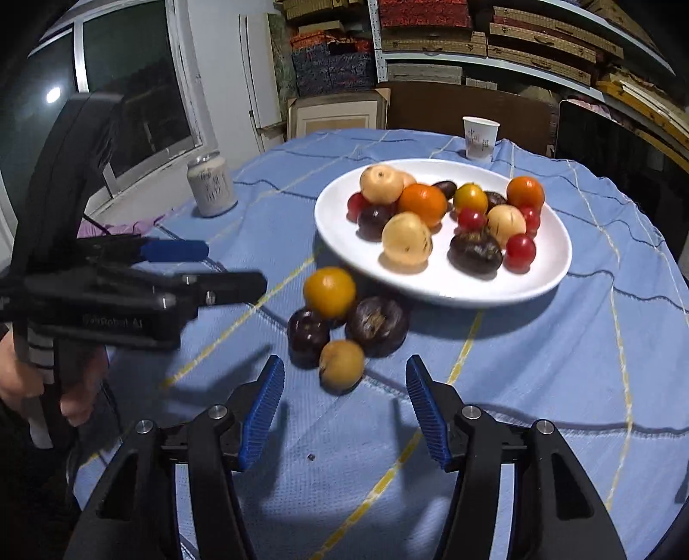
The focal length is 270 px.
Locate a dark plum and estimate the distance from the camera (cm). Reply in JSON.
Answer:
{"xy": [308, 331], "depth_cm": 15.9}

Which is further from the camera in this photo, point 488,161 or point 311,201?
point 488,161

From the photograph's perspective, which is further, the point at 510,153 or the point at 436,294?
the point at 510,153

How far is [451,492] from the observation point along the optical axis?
0.329 feet

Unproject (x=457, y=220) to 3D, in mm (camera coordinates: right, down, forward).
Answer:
(118, -78, 258)

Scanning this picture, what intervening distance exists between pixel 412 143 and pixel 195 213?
1.514 ft

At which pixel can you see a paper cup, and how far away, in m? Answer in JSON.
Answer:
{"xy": [480, 137], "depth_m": 0.380}

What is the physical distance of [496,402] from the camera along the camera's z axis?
13.0 centimetres

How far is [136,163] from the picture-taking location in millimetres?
876

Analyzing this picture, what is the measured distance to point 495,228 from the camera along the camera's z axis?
0.699ft

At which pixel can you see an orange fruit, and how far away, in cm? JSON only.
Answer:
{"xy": [329, 291], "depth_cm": 17.6}

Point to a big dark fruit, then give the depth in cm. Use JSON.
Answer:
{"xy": [377, 320], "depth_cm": 16.6}

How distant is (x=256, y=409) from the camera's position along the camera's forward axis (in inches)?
3.12

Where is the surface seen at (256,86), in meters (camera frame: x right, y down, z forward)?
(-0.526, -1.219, 1.140)

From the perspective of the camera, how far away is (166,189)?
102.4 cm

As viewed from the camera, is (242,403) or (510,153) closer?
(242,403)

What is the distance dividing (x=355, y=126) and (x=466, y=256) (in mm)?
1351

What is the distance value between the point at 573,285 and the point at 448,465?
224 millimetres

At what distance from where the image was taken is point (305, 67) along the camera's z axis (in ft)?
3.979

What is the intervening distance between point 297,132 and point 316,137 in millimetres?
988

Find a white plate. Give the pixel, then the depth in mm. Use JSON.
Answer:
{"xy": [547, 267], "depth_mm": 181}

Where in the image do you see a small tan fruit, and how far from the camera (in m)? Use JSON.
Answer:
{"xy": [341, 360], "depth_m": 0.146}

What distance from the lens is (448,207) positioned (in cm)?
27.1
